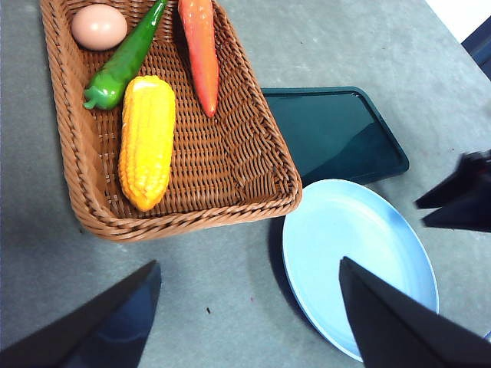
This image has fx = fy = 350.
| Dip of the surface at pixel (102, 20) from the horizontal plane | 27 deg |
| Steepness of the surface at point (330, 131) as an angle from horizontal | 0 deg |
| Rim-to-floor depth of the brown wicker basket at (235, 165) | 54 millimetres |
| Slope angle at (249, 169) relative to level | 63 deg |
